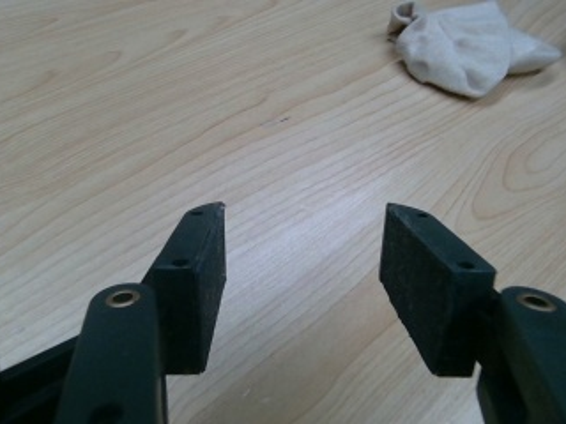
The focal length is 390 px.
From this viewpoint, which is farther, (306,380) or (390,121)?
(390,121)

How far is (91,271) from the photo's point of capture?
0.15 metres

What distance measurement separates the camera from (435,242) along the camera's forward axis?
8.3cm

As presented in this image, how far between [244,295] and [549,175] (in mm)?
176

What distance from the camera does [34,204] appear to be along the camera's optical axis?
17.2cm

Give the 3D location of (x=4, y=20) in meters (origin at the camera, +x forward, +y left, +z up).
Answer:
(0.260, 0.196, 0.135)

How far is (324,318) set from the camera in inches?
5.97

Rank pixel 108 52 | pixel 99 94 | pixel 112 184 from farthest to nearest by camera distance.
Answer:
pixel 108 52, pixel 99 94, pixel 112 184

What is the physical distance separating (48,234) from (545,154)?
0.26 m

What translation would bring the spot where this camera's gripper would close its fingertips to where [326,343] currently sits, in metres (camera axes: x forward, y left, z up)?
(0.032, -0.011, -0.042)

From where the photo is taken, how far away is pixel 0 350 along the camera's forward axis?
134 millimetres

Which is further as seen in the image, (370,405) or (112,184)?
(112,184)

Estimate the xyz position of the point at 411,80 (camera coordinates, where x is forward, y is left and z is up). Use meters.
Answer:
(0.254, -0.083, 0.086)

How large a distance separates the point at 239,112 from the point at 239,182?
5.4cm

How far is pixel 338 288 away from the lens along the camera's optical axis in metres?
0.16

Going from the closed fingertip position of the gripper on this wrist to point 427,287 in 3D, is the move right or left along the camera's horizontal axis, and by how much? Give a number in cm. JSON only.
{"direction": "right", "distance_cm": 2.5}

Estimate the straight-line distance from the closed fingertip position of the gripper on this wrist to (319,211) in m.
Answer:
0.07

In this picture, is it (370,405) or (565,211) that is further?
(565,211)

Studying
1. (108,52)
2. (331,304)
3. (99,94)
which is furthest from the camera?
(108,52)

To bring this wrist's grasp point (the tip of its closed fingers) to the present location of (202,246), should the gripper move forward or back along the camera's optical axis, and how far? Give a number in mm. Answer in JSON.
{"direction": "back", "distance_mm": 33}

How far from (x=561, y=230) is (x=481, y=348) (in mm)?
149

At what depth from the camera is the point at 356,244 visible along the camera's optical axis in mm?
174

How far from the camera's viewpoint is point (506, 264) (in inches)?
6.84

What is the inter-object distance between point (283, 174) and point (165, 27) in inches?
6.29

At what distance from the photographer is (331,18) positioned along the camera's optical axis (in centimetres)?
29.5

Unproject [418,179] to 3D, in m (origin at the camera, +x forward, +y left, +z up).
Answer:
(0.201, -0.070, 0.017)
